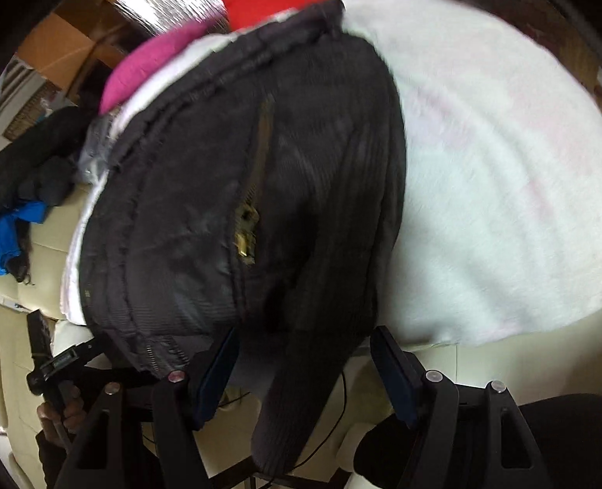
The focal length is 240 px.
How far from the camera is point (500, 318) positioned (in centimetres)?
9.0

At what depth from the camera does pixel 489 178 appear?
0.10 m

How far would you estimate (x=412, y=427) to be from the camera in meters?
0.05

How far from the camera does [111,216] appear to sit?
0.839 feet

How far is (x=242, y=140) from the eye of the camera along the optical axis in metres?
0.16

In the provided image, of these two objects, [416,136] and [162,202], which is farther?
[162,202]

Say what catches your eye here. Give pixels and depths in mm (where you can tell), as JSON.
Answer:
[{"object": "dangling ribbed cuff", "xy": [295, 410], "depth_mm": 89}, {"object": "magenta pillow", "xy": [150, 63]}]

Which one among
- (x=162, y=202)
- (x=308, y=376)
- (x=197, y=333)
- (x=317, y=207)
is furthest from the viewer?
(x=162, y=202)

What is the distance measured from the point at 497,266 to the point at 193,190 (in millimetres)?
203

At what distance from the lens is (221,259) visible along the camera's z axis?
134 millimetres

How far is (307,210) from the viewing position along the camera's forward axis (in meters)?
0.12

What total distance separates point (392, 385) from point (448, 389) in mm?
25

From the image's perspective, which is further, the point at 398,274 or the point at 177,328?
the point at 177,328

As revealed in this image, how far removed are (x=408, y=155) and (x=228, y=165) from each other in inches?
4.63

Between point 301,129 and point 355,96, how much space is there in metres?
0.04

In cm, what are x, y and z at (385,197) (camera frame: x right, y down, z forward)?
(4.1, -2.3, 11.2)

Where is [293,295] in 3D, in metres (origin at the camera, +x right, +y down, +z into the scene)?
(-0.004, 0.025, 0.116)

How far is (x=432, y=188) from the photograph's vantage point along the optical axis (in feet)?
0.38
